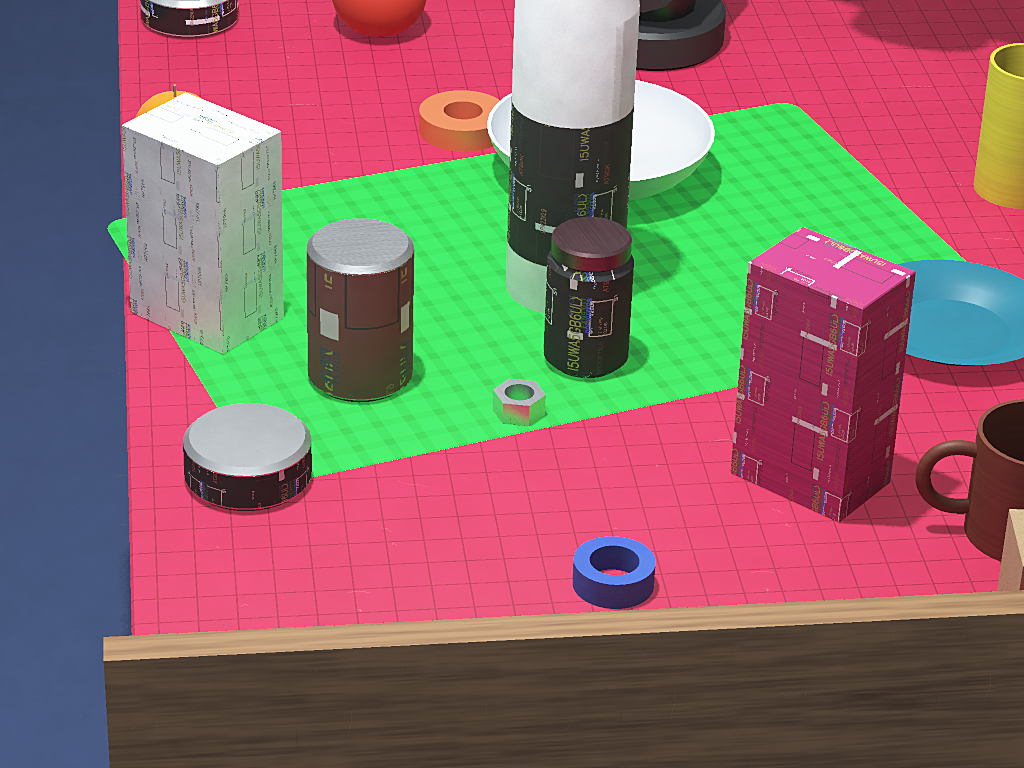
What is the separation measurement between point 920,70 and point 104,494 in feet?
4.432

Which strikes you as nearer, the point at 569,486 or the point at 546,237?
the point at 569,486

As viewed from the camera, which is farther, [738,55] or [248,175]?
[738,55]

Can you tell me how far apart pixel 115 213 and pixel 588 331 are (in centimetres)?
211.1

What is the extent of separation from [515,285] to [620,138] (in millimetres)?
145

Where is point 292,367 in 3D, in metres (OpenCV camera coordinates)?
(-0.156, -0.012, 2.073)

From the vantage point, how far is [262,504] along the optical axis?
6.289ft

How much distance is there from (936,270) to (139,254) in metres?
0.592

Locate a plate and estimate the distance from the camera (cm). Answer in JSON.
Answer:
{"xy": [965, 313], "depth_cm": 215.5}

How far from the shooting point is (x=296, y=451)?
1.921 metres

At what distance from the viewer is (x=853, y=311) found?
1.848 metres

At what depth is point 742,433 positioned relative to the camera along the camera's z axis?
1954mm

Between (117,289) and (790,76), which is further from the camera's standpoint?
(117,289)

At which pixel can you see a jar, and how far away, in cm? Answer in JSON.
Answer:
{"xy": [588, 297], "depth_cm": 202.9}

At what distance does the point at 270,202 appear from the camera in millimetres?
2065

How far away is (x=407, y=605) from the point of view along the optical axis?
184.2 cm

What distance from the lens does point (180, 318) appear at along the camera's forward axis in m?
2.096

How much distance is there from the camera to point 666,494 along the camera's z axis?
6.410 ft

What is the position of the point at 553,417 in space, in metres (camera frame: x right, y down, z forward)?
(0.029, 0.023, 2.028)
